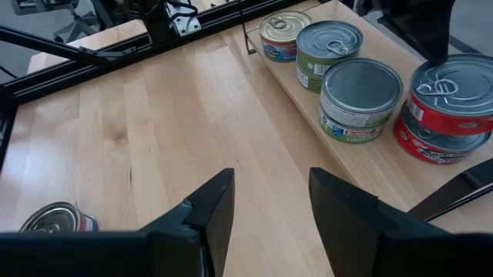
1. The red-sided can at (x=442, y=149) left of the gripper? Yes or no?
no
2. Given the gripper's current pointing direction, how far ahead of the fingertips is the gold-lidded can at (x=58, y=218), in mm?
168
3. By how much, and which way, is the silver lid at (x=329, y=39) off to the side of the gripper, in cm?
right: 10.3
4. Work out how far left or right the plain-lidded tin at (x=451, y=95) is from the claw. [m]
right: 0.189
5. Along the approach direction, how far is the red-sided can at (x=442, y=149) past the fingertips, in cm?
14.6
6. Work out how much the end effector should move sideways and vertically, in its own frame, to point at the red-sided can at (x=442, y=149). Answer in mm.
right: 199 / down: 49
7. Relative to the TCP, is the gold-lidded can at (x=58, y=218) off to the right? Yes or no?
no
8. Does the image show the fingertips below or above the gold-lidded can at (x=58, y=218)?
above
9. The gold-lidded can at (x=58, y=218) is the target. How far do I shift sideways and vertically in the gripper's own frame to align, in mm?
left: 251 / down: 156
